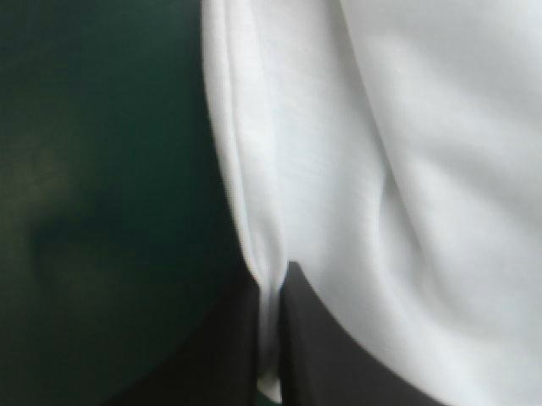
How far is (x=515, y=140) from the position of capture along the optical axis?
0.120 meters

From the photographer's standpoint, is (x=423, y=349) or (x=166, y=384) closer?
(x=166, y=384)

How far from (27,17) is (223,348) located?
0.269ft

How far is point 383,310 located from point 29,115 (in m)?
0.108

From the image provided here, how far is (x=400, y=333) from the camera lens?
127mm

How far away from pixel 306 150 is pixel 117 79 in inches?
2.05

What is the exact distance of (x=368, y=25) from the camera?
110mm

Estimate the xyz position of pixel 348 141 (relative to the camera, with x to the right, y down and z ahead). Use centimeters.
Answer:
(2.3, -1.1, 11.8)

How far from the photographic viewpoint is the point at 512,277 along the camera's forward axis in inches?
5.09

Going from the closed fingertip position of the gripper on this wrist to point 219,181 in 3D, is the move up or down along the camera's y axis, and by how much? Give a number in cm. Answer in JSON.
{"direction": "up", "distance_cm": 3.2}

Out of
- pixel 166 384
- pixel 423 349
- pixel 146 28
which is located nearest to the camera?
pixel 166 384

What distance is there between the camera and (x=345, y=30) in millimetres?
112

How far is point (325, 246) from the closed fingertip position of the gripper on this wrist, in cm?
2.0

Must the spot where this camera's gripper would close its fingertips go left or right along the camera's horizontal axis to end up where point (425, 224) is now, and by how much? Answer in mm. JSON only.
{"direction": "right", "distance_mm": 44}

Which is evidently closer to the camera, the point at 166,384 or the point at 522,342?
the point at 166,384

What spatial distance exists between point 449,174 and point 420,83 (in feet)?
0.090

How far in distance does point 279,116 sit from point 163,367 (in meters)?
0.069

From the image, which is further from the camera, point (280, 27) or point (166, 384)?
point (280, 27)

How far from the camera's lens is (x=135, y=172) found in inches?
4.17

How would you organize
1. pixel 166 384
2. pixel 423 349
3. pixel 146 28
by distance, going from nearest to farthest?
pixel 166 384, pixel 146 28, pixel 423 349

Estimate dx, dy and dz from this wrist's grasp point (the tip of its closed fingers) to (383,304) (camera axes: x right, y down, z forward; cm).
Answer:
(3.3, 0.5, 0.5)

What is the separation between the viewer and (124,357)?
4.73 inches

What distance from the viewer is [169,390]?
6.1cm

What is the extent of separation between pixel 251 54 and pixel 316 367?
0.074 metres

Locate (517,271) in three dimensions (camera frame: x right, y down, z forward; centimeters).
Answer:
(7.6, 2.7, 12.9)

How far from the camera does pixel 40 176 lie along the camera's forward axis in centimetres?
10.3

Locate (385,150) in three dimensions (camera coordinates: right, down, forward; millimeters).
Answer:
(33, -9, 118)
